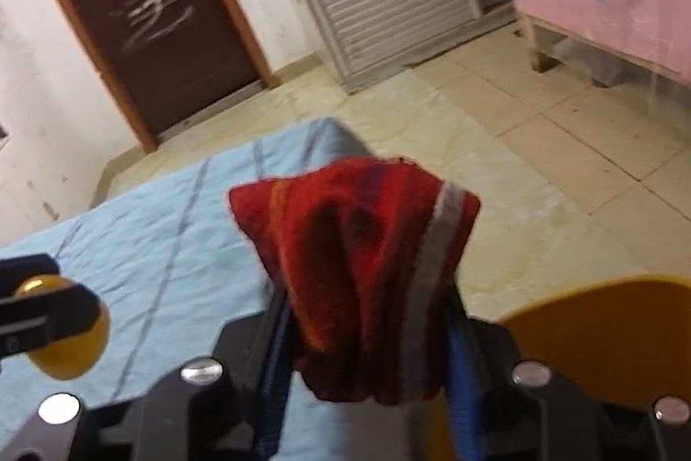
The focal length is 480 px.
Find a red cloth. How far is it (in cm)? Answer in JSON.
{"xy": [362, 240], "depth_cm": 10.3}
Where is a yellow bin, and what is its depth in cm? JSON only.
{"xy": [634, 342], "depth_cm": 29.4}
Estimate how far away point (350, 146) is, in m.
0.354
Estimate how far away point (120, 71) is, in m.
2.432
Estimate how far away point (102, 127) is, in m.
2.494
